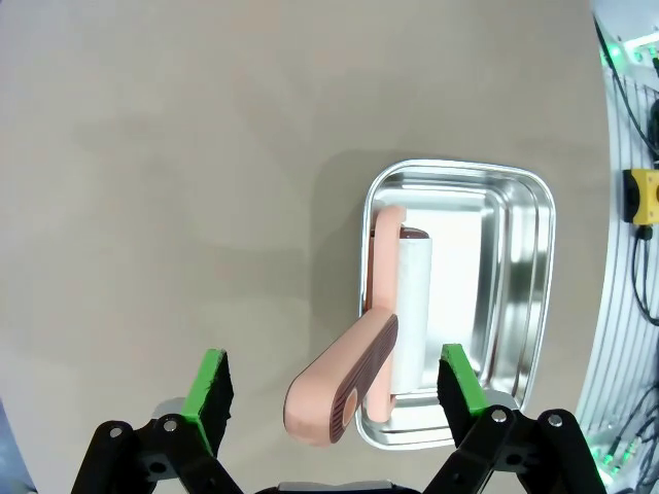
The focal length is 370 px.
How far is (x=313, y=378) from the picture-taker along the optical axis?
0.390 ft

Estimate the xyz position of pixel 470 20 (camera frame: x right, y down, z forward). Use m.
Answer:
(0.113, -0.186, 0.244)

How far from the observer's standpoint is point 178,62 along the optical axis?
233 mm

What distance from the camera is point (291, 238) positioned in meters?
0.26

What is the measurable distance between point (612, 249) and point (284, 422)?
21.42 inches

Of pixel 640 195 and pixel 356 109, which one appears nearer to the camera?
pixel 356 109

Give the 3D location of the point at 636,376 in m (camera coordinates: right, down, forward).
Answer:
(0.547, 0.219, 0.475)

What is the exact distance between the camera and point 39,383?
25.4 cm

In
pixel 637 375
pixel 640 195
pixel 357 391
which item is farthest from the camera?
pixel 637 375

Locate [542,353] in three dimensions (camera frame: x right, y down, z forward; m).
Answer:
(0.190, 0.090, 0.288)

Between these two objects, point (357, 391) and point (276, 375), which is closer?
point (357, 391)

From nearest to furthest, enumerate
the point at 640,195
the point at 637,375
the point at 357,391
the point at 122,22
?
the point at 357,391
the point at 122,22
the point at 640,195
the point at 637,375

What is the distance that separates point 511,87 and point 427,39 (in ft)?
0.25

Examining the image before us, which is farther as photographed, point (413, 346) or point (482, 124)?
point (482, 124)

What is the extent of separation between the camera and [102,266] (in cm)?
24.7

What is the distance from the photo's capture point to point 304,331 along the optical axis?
0.27 meters

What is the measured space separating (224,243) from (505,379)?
0.23 metres

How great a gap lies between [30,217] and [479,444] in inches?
13.04

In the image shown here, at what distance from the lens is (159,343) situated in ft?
0.85

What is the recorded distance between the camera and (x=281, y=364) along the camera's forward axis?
0.27 meters

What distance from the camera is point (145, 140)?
0.24 meters

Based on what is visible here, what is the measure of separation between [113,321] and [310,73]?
9.30 inches

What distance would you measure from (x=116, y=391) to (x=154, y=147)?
19.8 centimetres
